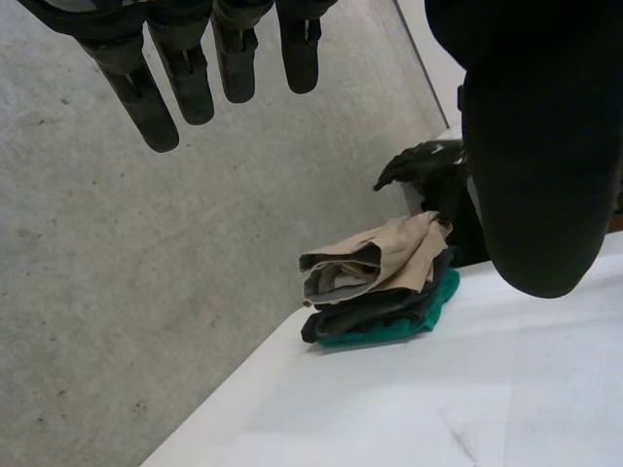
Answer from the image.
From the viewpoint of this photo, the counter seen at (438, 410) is 40 cm away.
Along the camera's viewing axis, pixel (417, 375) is 48 cm out.
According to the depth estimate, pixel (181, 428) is 65 cm from the camera.
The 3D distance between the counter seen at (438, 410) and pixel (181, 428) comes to 46 cm.
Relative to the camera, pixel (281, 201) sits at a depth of 105 cm.
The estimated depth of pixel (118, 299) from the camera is 65 cm.
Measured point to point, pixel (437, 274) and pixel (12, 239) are 63 cm apart.
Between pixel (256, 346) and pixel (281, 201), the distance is 40 cm.
